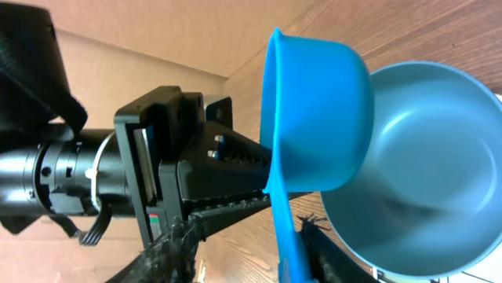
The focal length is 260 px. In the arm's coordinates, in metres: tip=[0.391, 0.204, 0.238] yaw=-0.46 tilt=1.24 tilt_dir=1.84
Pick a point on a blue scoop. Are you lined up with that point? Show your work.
Blue scoop: at (318, 93)
Going straight down, the gripper lands at: (482, 234)
Gap right in the image ≈ 0.021 m, ignoring height (the point only appears left of the landing spot because of the viewpoint)
Gap up in the image ≈ 0.054 m
Image right, in the arm's axes = (cos(yaw), sin(yaw)) = (cos(-0.46), sin(-0.46)) = (0.896, -0.444)
Image up, in the arm's axes = (-sin(yaw), cos(yaw)) = (0.444, 0.896)
Move = gap right * image right + gap up * image up = 0.021 * (0.896, -0.444) + 0.054 * (0.444, 0.896) = (0.043, 0.039) m
Goal = tip + move = (0.391, 0.204) + (0.043, 0.039) = (0.434, 0.243) m
Length of the move = sqrt(0.043^2 + 0.039^2) = 0.058 m
Lined up (within 0.02 m)? 0.058 >= 0.02, so no
